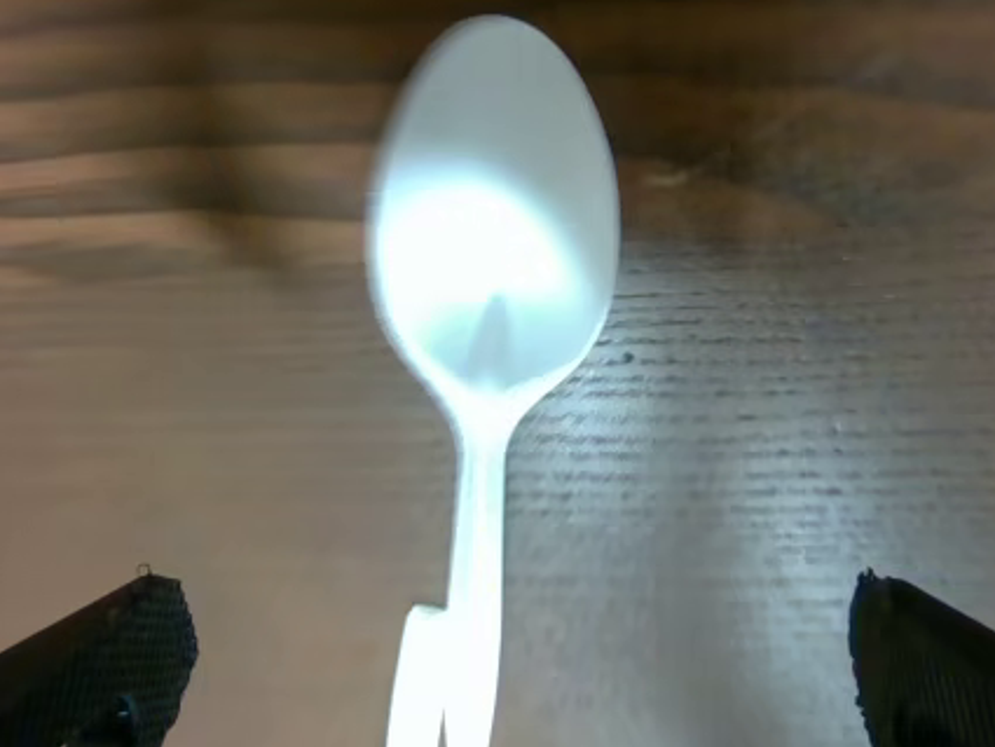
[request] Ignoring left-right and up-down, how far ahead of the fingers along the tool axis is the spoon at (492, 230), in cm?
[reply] 4.2 cm.
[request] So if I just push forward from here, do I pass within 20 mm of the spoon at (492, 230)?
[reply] No.
